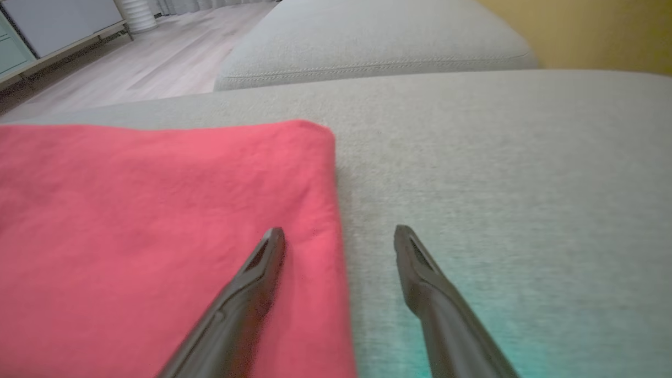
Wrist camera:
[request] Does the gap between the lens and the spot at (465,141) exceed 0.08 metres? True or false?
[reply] True
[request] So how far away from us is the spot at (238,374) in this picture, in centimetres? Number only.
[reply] 6.2
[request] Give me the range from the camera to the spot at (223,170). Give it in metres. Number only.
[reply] 0.118
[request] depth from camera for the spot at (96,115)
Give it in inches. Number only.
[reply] 10.8
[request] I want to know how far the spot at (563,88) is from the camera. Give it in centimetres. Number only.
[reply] 23.4
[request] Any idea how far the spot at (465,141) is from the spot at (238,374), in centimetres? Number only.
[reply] 17.0
